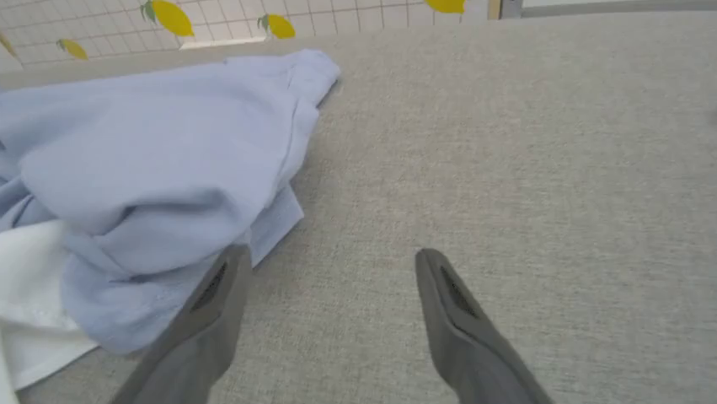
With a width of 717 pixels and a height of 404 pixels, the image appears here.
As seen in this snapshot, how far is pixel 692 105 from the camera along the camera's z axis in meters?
0.241

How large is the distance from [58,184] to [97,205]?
2.7 cm

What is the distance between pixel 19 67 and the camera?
3.658 ft

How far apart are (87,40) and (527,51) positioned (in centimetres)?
111.5

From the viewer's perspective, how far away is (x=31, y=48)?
3.456 feet

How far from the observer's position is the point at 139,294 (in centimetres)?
15.9

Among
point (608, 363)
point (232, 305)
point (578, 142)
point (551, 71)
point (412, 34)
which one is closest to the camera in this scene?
point (232, 305)

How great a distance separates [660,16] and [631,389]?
30.5 cm

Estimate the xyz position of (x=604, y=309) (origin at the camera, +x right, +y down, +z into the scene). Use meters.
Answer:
(0.093, 0.041, 0.164)

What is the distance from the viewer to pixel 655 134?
0.226 metres

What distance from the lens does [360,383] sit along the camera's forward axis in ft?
0.501

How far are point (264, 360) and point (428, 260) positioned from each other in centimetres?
9.4

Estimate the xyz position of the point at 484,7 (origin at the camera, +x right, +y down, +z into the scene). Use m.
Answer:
(0.230, -0.359, 0.802)

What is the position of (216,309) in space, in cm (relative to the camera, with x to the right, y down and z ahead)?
(-2.8, 2.2, 8.1)

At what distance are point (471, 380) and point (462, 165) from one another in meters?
0.156

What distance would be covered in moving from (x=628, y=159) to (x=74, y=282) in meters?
0.263

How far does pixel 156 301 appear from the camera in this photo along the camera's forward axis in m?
0.157

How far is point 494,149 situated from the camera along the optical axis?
9.03 inches

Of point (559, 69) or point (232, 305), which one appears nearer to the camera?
point (232, 305)

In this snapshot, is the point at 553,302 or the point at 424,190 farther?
the point at 424,190

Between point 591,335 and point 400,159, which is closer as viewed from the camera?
point 591,335

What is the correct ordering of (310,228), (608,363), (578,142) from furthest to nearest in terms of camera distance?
(578,142), (310,228), (608,363)

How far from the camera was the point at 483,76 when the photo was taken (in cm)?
28.5
